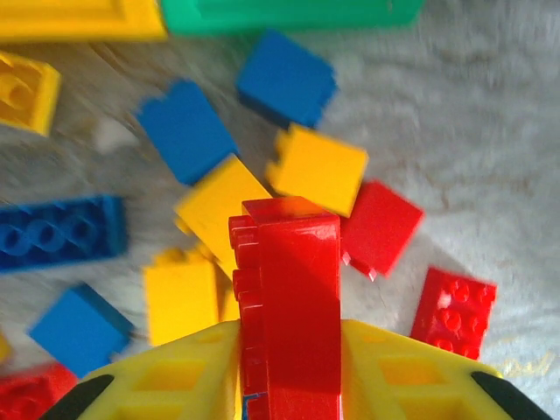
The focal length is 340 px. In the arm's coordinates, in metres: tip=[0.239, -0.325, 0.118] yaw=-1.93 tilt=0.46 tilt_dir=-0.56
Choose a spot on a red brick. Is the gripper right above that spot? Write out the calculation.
Red brick: pixel (293, 262)
Where the gripper would land: (289, 339)
Error right in the picture ≈ 0.000 m
Error up in the picture ≈ 0.023 m
Picture right, in the arm's axes = (cos(yaw), sin(yaw)) = (cos(-1.93), sin(-1.93)) = (-0.352, -0.936)
Picture up, in the arm's axes = (-sin(yaw), cos(yaw)) = (0.936, -0.352)
Move = error right × picture right + error up × picture up = 0.000 × (-0.352, -0.936) + 0.023 × (0.936, -0.352) = (0.022, -0.008) m
Goal = tip + move = (0.239, -0.325) + (0.022, -0.008) = (0.261, -0.333) m
Distance to move = √(0.022² + (-0.008)²) = 0.023 m
Lined up (within 0.02 m)? 0.023 ≥ 0.02, so no
